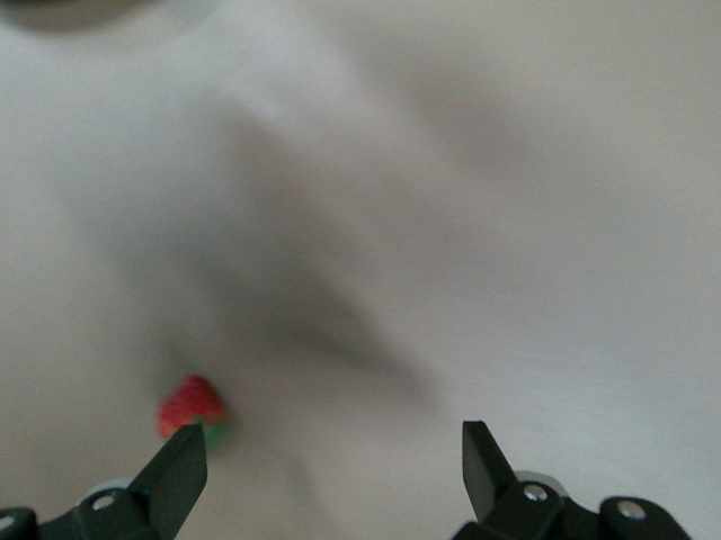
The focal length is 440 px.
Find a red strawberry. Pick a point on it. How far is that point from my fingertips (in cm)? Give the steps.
Where the fingertips would meet: pixel (334, 430), depth: about 16.4 cm
Red strawberry: pixel (194, 404), depth: about 21.6 cm
Forward = object depth - fingertip depth = 21.6 - 16.4 = 5.2 cm
Right of the fingertips: about -7.3 cm
Down from the fingertips: about 0.6 cm
Total distance = sqrt(forward^2 + right^2 + down^2) = sqrt(5.2^2 + (-7.3)^2 + 0.6^2) = 9.0 cm
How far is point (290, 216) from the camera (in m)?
0.231
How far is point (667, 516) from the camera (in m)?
0.093
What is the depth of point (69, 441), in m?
0.223
